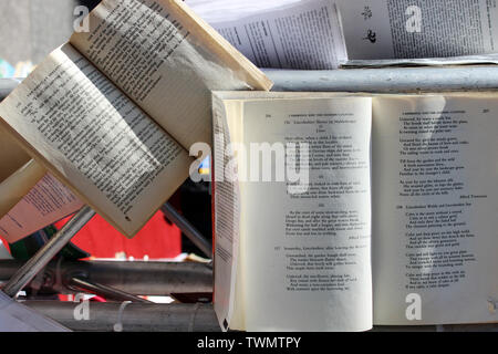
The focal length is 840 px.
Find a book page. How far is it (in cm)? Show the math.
Location: (225, 217)
Edge pixels: (218, 97), (227, 328)
Size in pixels = √((227 - 218)² + (328 - 97)²) = 231 px
Physical size ≈ 19.5 cm
Depth = focal length · physical size / size in pixels = 840 · 19.5 / 231 = 70.9 cm
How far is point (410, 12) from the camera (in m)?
0.767
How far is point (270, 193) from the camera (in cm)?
70.8
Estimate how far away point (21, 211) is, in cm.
87.5
